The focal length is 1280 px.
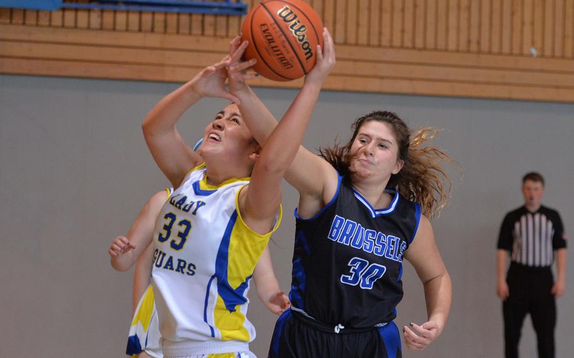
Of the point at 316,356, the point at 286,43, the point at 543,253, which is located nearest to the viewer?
the point at 286,43

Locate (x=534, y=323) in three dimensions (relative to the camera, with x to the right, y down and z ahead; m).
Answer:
(2.34, 1.36, 12.09)

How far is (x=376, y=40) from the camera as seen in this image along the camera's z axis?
13.6m

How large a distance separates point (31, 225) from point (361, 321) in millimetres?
7071

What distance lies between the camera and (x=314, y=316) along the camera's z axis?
19.8 ft

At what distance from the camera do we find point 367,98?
13523mm

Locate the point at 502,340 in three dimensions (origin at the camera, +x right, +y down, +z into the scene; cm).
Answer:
(233, 175, 1385)

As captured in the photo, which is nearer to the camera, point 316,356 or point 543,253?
point 316,356

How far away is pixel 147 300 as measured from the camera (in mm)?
5715

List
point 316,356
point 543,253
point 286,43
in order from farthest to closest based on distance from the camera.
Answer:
point 543,253 → point 316,356 → point 286,43

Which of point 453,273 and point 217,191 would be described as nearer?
point 217,191

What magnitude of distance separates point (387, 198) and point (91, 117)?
6.75 m

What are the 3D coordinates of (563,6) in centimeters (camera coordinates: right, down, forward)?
(310, -193, 1433)

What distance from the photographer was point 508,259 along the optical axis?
45.6ft

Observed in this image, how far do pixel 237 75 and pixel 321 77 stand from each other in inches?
12.0

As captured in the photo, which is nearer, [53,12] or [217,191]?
[217,191]

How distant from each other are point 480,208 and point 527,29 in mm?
2079

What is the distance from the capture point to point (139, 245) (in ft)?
20.2

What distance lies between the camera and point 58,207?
1256cm

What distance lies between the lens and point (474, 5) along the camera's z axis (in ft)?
45.8

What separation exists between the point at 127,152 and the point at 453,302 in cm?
382

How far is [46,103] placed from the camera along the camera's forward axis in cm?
1262

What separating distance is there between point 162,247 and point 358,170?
1.30 meters
